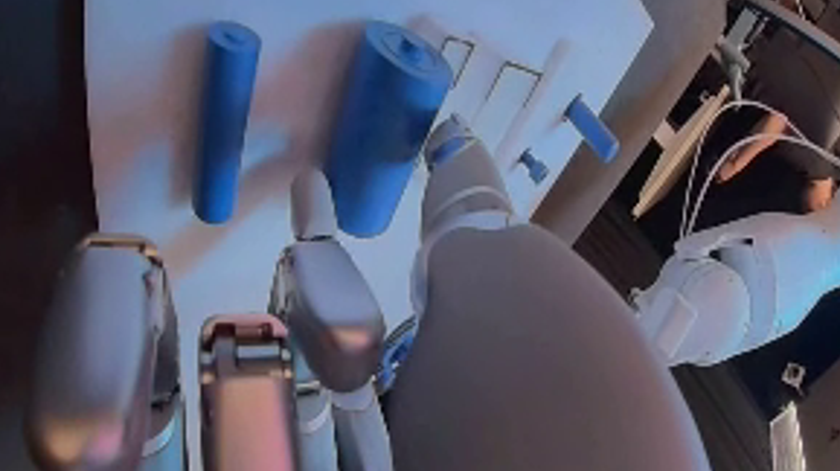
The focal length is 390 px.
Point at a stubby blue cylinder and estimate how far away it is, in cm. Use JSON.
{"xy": [231, 47], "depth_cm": 8.6}
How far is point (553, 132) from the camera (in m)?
0.282
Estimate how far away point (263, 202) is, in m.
0.148
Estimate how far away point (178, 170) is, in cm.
11.3
